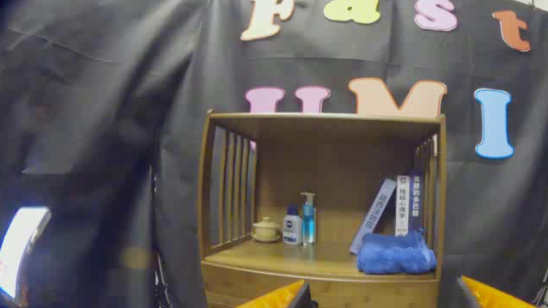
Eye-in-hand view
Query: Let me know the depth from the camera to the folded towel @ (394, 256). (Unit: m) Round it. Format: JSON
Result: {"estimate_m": 0.50}
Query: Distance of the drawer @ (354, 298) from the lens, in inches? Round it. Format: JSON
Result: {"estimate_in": 19}
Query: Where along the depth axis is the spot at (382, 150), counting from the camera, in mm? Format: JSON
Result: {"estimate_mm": 882}
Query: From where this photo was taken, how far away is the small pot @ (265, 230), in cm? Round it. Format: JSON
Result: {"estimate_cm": 85}
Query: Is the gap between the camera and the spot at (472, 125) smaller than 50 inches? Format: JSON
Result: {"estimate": true}
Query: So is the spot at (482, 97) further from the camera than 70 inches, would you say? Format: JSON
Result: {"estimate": false}
